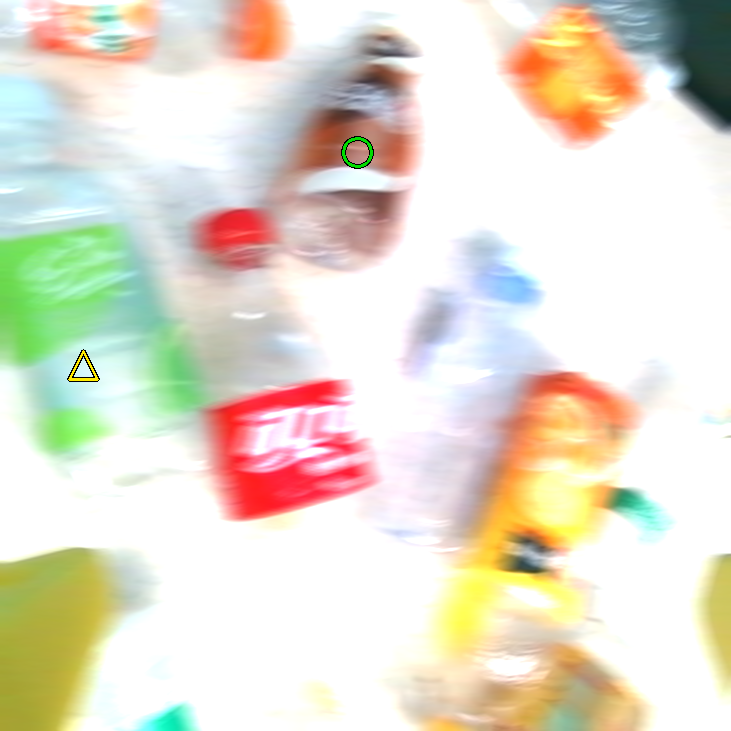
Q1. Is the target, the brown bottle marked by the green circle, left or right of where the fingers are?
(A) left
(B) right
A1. A

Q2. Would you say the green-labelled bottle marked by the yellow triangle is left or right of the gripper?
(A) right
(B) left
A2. B

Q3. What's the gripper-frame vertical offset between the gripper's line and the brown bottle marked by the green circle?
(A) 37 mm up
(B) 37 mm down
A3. A

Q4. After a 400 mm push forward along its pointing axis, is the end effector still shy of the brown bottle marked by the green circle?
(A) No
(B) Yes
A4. A

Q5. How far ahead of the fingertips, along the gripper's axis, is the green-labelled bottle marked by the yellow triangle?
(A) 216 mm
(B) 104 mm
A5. B

